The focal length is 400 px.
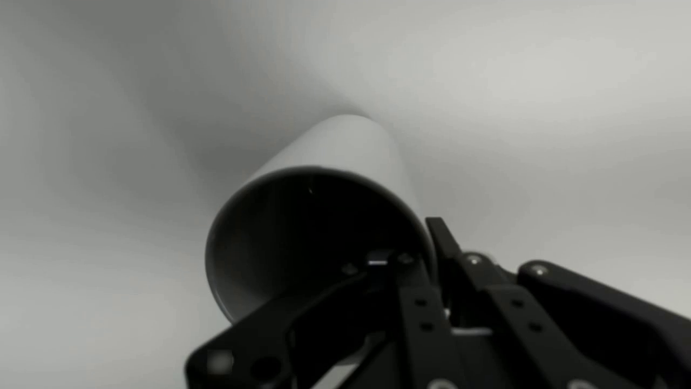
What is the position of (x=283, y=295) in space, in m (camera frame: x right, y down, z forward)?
(-0.018, 0.027, 0.108)

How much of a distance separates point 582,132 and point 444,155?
0.313 ft

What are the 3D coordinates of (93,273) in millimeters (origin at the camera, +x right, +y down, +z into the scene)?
(-194, 59, 303)

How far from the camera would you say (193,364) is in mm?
84

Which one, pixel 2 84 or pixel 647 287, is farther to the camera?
pixel 647 287

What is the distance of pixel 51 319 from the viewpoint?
1.043 feet

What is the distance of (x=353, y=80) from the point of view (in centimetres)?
25.5

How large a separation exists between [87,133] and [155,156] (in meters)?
0.045

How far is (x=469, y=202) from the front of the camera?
0.289 meters

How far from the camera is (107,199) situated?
0.281 metres

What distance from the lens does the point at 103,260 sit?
0.299 meters

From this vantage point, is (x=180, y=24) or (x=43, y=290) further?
(x=43, y=290)

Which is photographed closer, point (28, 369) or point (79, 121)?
point (79, 121)

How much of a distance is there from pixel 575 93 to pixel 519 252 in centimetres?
12.1

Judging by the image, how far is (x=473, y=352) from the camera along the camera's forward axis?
9.0cm

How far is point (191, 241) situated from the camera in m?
0.295

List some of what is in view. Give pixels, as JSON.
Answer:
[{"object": "cup", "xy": [351, 143]}]

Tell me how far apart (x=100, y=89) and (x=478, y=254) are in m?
0.250
